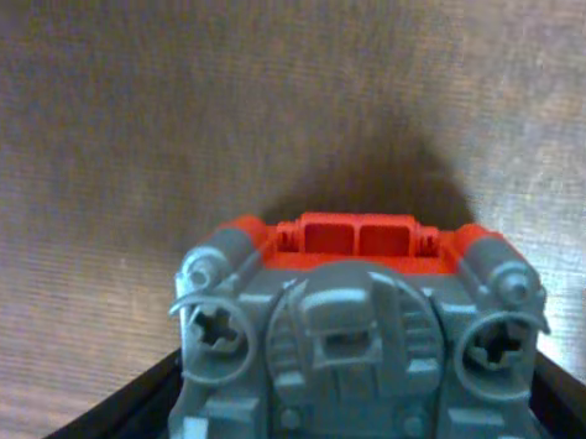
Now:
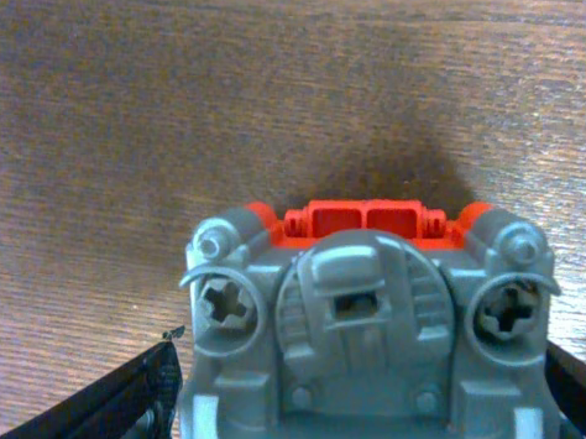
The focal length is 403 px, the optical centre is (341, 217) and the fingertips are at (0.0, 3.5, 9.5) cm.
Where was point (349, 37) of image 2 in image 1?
out of view
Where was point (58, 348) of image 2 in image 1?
[47, 305]
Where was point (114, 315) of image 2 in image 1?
[102, 274]
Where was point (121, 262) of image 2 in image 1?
[107, 217]
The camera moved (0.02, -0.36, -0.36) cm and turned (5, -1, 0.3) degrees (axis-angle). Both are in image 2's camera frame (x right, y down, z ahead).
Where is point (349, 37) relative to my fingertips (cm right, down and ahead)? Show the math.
In image 1: out of view, so can't triangulate
Estimated depth: about 10.7 cm
Right of the camera = (x - centre x) * depth / focal length = (349 - 341) * 10.7 / 403 = 0.2 cm
Down from the camera = (y - centre y) * depth / focal length = (37 - 217) * 10.7 / 403 = -4.8 cm
Offset = (right, down, depth) - fingertips = (0.2, -4.8, 10.7) - (0.0, 3.5, 9.5) = (0.2, -8.3, 1.2) cm
Between the fingers? no
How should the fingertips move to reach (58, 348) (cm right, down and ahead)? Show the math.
In image 1: (47, 305)
Lens distortion: small
Without the rotation = (47, 305) rotated by (-5, 1, -0.3) degrees = (52, 343)
Shift in x = 52 - 58 = -6 px, too small to triangulate
Estimated depth: about 12.6 cm
Right of the camera: about -9.0 cm
Down from the camera: about 4.1 cm
Offset = (right, down, depth) - fingertips = (-9.0, 4.1, 12.6) - (0.0, 3.5, 9.5) = (-9.0, 0.6, 3.1) cm
Between the fingers? no
